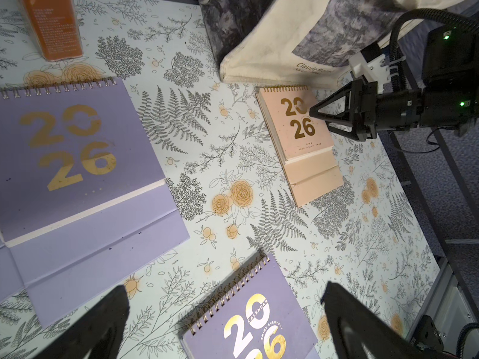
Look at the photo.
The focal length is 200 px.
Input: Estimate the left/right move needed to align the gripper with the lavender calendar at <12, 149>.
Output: I'd say 203mm left.
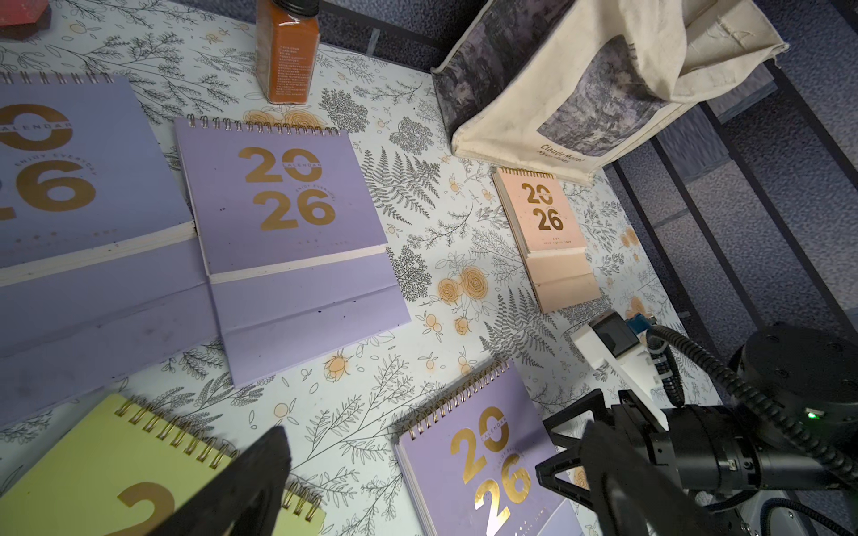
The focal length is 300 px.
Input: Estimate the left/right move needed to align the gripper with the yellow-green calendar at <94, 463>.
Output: I'd say 190mm left.
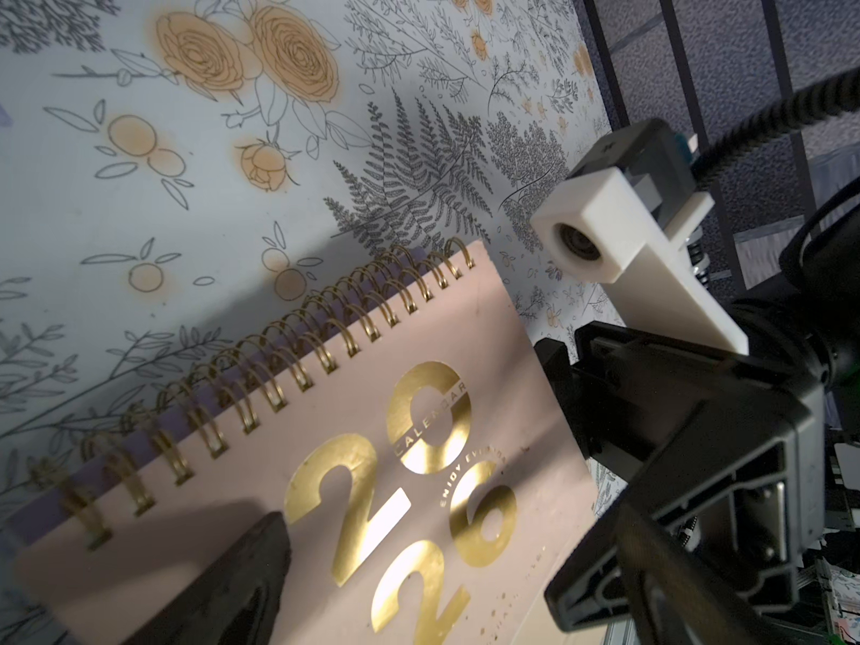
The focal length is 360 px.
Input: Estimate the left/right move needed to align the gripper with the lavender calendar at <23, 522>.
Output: I'd say 87mm left.
